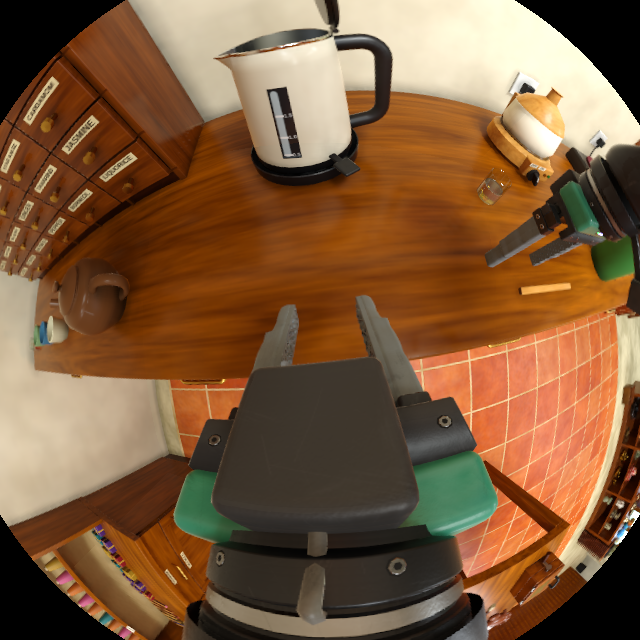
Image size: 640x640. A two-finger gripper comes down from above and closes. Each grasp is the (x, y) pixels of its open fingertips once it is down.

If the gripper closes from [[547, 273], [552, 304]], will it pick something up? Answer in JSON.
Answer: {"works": true}

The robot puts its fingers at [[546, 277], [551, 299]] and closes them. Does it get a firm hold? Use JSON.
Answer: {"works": true}

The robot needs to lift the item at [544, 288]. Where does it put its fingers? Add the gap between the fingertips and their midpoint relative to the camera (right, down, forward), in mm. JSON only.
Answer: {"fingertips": [[545, 277], [550, 298]], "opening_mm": 36, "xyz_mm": [394, -55, 243]}

